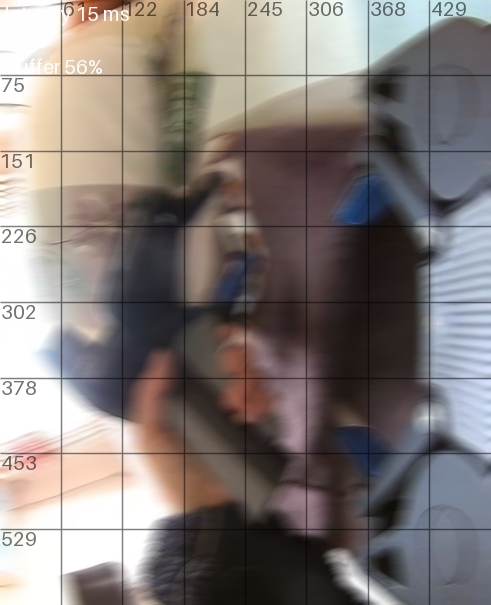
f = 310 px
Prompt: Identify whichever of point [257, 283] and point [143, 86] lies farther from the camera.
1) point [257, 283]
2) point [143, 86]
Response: 2)

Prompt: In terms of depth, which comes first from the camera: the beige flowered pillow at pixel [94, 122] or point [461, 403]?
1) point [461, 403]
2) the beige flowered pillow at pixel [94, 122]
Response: 1)

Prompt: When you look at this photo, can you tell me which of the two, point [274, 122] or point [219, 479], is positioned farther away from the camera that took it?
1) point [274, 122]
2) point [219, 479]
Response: 1)

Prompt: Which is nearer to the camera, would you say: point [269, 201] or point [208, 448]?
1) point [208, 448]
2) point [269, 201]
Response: 1)

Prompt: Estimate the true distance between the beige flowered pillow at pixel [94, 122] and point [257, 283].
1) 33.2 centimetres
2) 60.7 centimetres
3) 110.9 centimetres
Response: 1)

